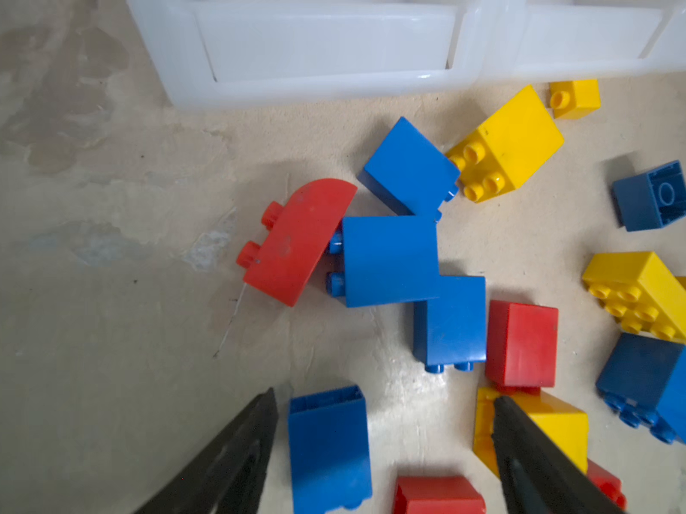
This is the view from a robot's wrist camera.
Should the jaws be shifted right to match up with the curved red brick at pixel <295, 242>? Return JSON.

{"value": false}

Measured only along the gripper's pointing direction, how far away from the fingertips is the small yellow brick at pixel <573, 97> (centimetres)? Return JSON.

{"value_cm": 12.2}

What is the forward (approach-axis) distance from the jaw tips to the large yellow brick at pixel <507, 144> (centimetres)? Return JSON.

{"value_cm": 7.5}

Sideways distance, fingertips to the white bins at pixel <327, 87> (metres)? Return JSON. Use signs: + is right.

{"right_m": -0.021}

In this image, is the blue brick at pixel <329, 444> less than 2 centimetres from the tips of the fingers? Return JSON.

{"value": false}

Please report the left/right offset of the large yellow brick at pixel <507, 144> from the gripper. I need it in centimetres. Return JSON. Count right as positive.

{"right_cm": 5.7}

